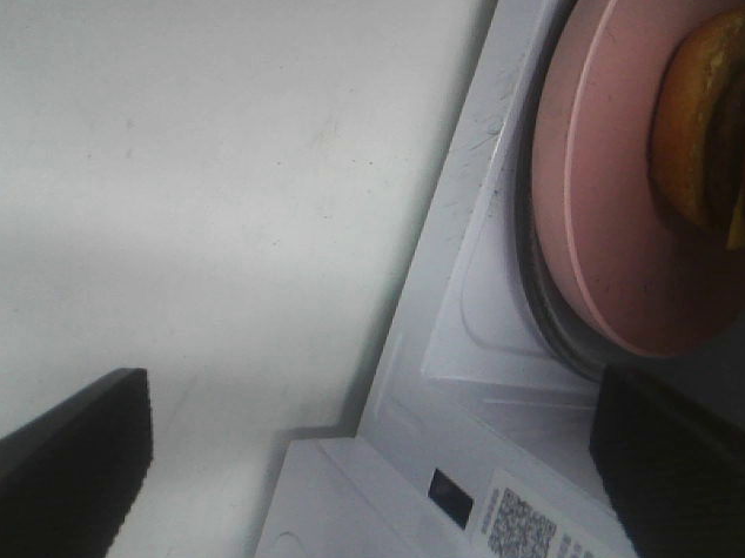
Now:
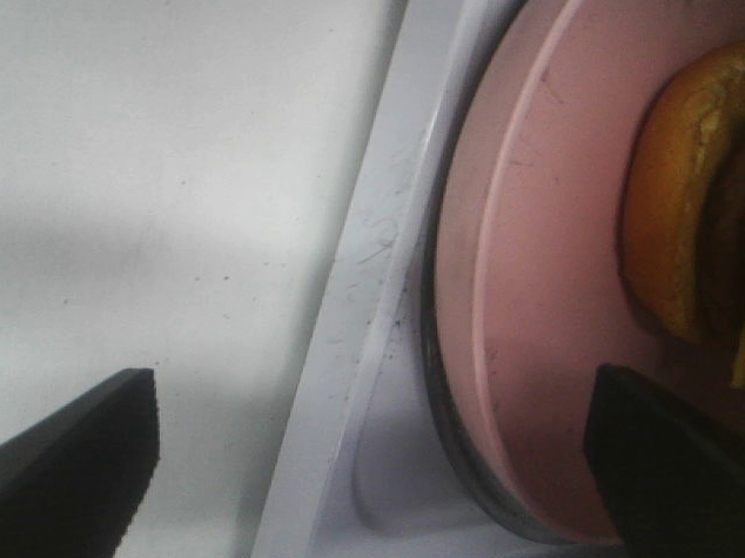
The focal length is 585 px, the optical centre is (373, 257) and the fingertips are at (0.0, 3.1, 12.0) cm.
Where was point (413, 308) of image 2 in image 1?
[508, 182]
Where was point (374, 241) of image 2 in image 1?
[483, 132]
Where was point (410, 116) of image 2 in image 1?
[513, 45]
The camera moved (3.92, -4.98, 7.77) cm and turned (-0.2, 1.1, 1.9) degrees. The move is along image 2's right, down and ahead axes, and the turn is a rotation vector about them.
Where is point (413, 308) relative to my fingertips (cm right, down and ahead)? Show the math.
In image 1: (508, 182)
Lens distortion: small
With the camera's turn undone = (508, 182) rotated by (0.2, -1.1, -1.9) degrees = (494, 176)
Parallax in y = 176 - 308 = -132 px
Pixels from centre = 176 - 257 = -81 px
Depth = (focal length * move down - pixels from centre * move ahead) / parallax = (585 * (-4.98) - (-81) * 7.77) / (-132) = (-2913.3 - (-629.37)) / (-132) = -2283.93 / (-132) = 17.3 cm
Right of the camera = (x - centre x) * depth / focal length = (413 - 373) * 17.3 / 585 = 1.2 cm
Down from the camera = (y - centre y) * depth / focal length = (308 - 257) * 17.3 / 585 = 1.5 cm
From the fingertips = (right, down, depth) - fingertips = (1.2, 1.5, 17.3) - (0.0, 3.1, 12.0) = (1.2, -1.6, 5.3) cm
Is that point where the fingertips would close? no
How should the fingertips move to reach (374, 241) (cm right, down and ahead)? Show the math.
In image 1: (483, 132)
Lens distortion: small
With the camera's turn undone = (483, 132) rotated by (0.2, -1.1, -1.9) degrees = (467, 127)
Parallax in y = 127 - 241 = -114 px
Pixels from centre = 127 - 257 = -130 px
Depth = (focal length * move down - pixels from centre * move ahead) / parallax = (585 * (-4.98) - (-130) * 7.77) / (-114) = (-2913.3 - (-1010.1)) / (-114) = -1903.2 / (-114) = 16.7 cm
Right of the camera = (x - centre x) * depth / focal length = (374 - 373) * 16.7 / 585 = 0.0 cm
Down from the camera = (y - centre y) * depth / focal length = (241 - 257) * 16.7 / 585 = -0.5 cm
From the fingertips = (right, down, depth) - fingertips = (0.0, -0.5, 16.7) - (0.0, 3.1, 12.0) = (0.0, -3.6, 4.7) cm
Is that point where the fingertips would close? no
